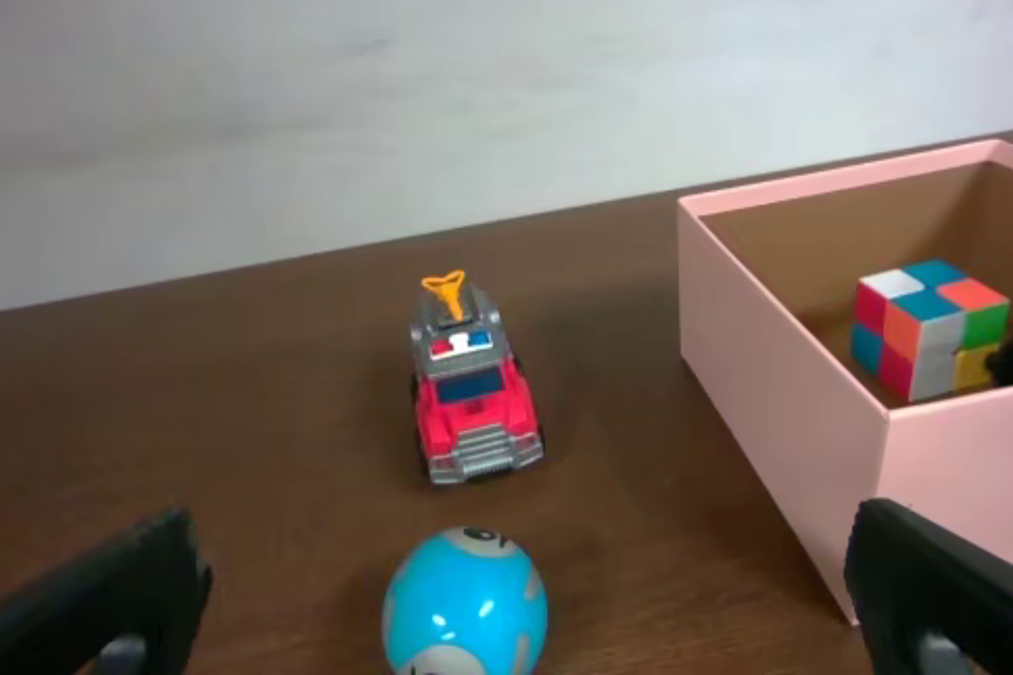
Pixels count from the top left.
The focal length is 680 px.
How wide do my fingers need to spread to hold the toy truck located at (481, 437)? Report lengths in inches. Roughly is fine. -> My estimate is 2 inches.
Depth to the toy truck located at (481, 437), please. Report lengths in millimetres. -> Approximately 327 millimetres.
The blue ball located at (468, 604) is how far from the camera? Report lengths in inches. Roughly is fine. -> Roughly 9 inches from the viewpoint.
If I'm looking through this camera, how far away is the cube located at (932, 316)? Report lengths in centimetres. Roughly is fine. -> Roughly 33 centimetres.
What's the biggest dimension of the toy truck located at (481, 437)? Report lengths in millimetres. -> Probably 109 millimetres.
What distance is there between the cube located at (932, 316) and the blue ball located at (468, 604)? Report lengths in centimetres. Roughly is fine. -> About 26 centimetres, straight-line.
